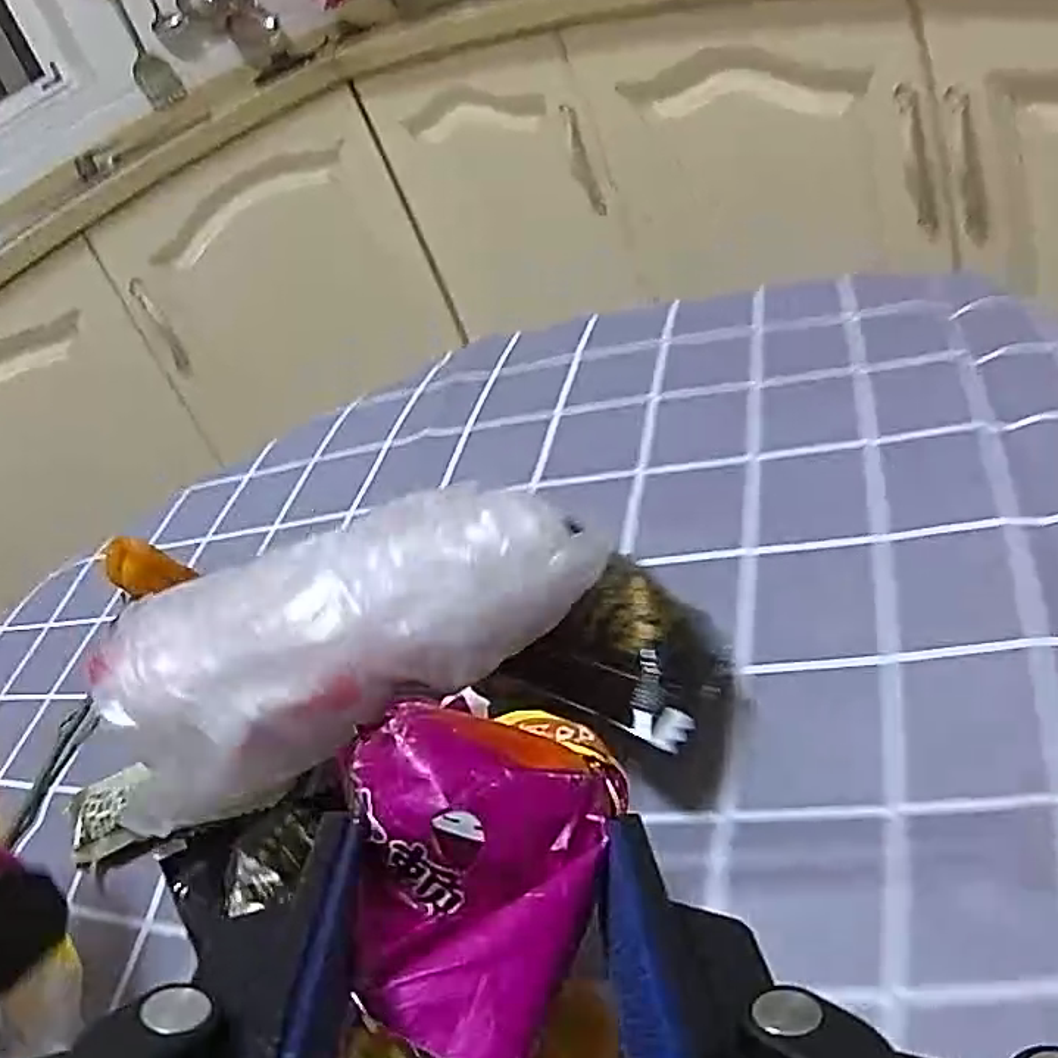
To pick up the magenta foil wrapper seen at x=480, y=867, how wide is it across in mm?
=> About 30 millimetres, judging by the image.
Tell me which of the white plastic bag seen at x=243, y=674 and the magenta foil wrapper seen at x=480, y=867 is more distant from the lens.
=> That's the white plastic bag.
